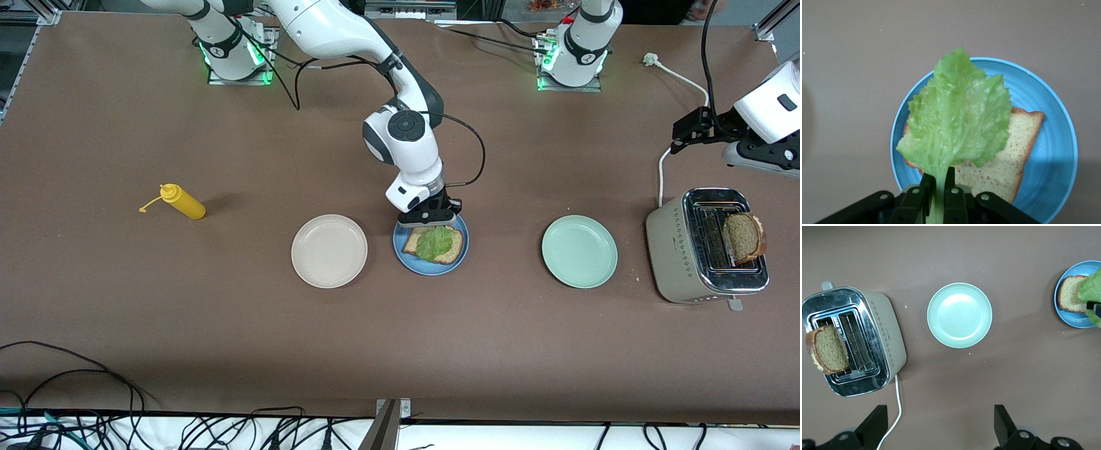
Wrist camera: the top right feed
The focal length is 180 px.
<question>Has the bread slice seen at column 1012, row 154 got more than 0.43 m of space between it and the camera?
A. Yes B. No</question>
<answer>B. No</answer>
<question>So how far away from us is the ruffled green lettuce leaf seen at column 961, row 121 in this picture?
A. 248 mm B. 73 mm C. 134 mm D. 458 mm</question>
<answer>C. 134 mm</answer>
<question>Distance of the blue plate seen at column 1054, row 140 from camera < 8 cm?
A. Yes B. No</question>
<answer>B. No</answer>
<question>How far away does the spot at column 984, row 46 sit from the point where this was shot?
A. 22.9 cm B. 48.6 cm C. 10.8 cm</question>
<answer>A. 22.9 cm</answer>
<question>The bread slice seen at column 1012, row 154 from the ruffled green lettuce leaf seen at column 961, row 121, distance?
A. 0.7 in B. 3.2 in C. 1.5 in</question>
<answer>B. 3.2 in</answer>
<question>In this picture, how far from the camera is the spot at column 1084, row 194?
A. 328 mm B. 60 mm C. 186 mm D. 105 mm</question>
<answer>C. 186 mm</answer>
